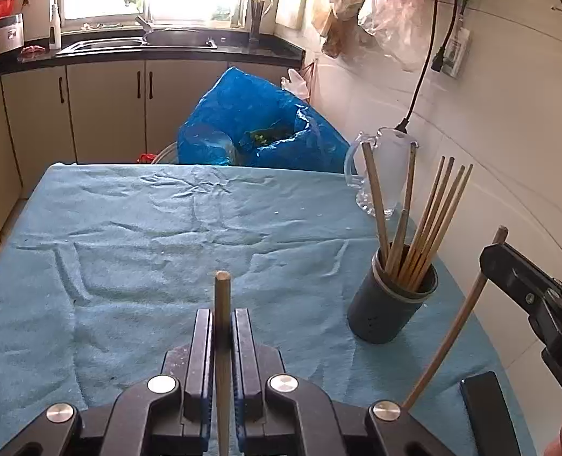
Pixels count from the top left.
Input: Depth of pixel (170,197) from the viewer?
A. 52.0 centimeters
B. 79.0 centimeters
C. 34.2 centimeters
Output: A.
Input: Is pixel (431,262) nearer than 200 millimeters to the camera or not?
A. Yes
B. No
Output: B.
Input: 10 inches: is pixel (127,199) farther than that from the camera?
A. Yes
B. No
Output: A.
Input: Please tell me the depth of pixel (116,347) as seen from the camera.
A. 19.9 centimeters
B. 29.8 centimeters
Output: B.
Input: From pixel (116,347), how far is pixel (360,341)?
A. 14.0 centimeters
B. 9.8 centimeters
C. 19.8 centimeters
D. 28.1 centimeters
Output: D.
